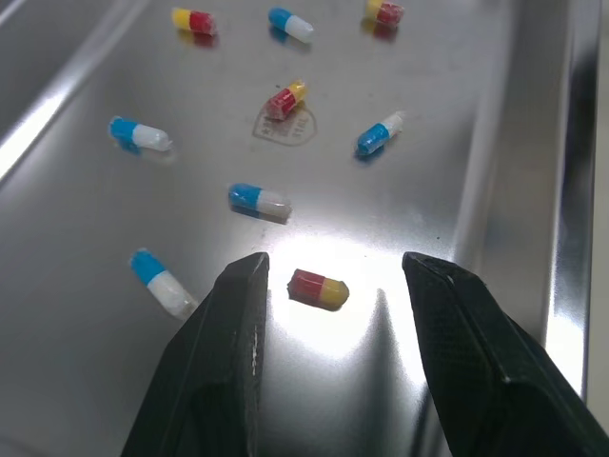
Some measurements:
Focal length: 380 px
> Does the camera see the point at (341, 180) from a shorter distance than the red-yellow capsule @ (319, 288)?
Nope
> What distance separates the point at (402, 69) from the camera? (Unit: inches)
Depth: 6.2 inches.
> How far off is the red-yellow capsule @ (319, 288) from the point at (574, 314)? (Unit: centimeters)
I'd say 6.5 centimeters.
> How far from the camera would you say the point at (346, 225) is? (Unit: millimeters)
127 millimeters or so.
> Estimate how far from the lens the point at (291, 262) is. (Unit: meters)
Around 0.121 meters.
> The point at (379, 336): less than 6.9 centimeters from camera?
Nope
